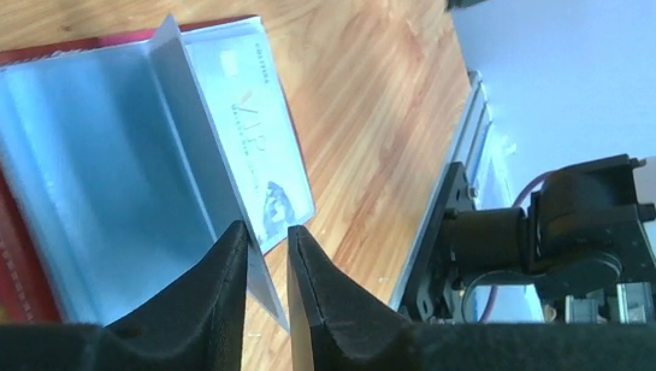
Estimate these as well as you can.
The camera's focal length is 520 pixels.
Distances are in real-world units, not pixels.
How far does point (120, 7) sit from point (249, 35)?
0.061 m

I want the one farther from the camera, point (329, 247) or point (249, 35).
Point (329, 247)

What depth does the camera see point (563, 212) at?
0.384 m

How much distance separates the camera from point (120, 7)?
0.176 m

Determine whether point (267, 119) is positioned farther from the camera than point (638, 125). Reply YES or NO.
NO

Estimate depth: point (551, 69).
0.658 m

